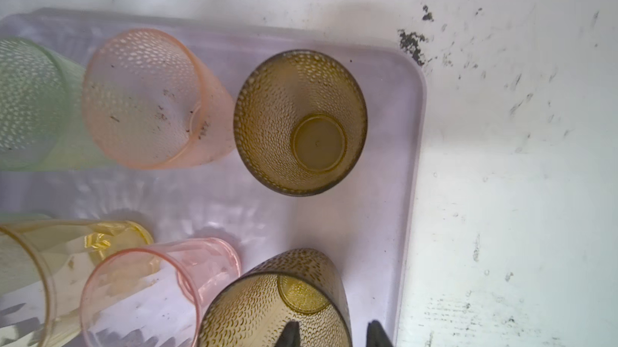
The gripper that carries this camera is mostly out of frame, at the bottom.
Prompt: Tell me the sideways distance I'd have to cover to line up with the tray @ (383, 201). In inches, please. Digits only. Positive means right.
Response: 1.7

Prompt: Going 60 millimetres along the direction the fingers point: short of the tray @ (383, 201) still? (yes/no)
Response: Yes

